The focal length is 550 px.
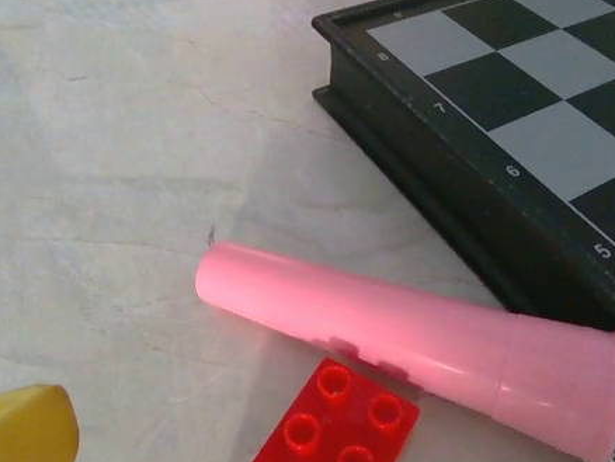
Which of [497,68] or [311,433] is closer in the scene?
[311,433]

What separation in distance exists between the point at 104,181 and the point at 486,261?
6.32 inches

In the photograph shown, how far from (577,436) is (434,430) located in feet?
0.140

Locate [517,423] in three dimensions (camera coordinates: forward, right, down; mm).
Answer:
(149, 58, 53)

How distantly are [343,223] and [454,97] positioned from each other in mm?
66

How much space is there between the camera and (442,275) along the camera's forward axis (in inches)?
8.03

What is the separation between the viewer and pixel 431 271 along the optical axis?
0.673 feet

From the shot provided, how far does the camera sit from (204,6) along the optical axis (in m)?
0.338

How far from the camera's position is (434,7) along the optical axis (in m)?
0.254

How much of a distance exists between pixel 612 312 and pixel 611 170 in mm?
58

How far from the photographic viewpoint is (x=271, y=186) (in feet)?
0.776

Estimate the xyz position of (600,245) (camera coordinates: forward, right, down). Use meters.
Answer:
(0.160, 0.089, 0.004)

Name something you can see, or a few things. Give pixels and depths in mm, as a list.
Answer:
- red brick (316, 451): 144 mm
- pink toy microphone (427, 340): 156 mm
- folded chessboard (610, 96): 208 mm

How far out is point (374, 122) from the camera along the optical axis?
0.240 meters

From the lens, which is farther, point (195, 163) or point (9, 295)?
point (195, 163)

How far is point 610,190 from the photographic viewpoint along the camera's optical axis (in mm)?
175

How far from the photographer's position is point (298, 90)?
0.281 meters

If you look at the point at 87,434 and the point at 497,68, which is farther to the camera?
the point at 497,68
